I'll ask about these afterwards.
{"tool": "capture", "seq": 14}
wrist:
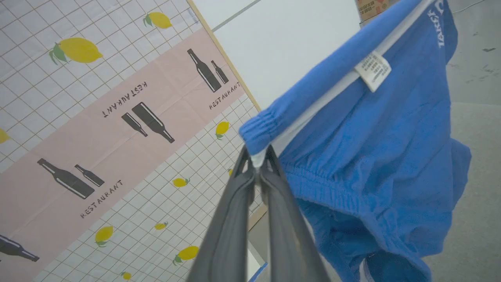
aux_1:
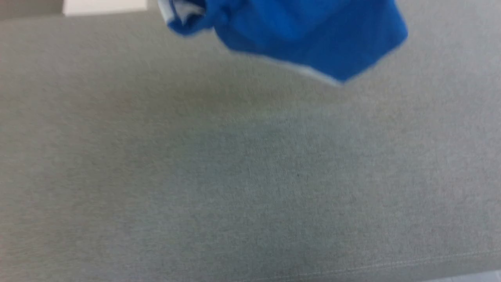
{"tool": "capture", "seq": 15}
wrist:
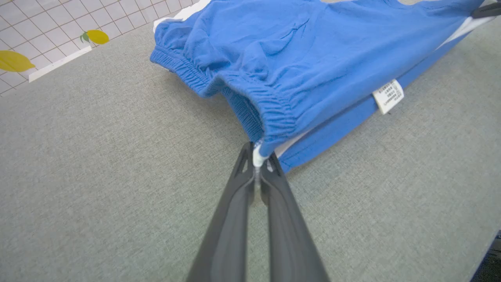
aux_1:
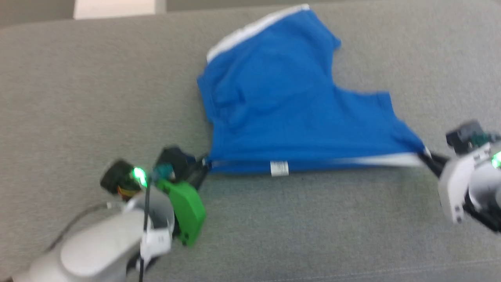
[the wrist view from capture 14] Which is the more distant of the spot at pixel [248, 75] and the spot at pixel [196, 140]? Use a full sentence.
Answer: Looking at the spot at pixel [248, 75] and the spot at pixel [196, 140], the one further back is the spot at pixel [248, 75].
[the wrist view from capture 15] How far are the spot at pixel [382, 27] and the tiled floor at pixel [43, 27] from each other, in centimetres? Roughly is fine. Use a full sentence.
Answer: The distance of the spot at pixel [382, 27] from the tiled floor at pixel [43, 27] is about 88 cm.
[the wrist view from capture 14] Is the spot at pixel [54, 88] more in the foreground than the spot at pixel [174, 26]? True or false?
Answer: true
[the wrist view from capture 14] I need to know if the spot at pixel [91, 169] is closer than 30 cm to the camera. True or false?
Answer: false
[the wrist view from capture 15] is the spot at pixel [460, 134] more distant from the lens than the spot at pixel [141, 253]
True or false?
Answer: true
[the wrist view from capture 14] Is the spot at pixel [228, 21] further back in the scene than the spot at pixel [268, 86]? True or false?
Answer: false
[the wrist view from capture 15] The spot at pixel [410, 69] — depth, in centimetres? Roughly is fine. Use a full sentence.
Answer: The depth at the spot at pixel [410, 69] is 18 cm.
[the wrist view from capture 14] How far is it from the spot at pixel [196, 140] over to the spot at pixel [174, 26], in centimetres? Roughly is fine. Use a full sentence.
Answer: In the real scene, the spot at pixel [196, 140] and the spot at pixel [174, 26] are separated by 43 cm, point to point.
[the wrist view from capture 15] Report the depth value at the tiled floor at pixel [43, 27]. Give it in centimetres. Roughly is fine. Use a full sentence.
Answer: The camera is separated from the tiled floor at pixel [43, 27] by 55 cm.
